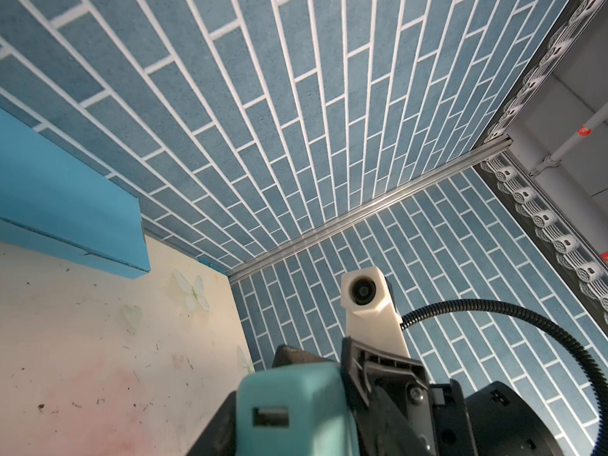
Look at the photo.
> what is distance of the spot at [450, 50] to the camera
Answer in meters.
0.448 m.
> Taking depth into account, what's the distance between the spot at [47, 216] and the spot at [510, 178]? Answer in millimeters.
991 mm.
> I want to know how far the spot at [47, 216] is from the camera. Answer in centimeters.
26.5 cm.
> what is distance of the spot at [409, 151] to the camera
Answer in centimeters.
65.3 cm.
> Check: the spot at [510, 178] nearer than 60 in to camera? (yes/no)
Yes.
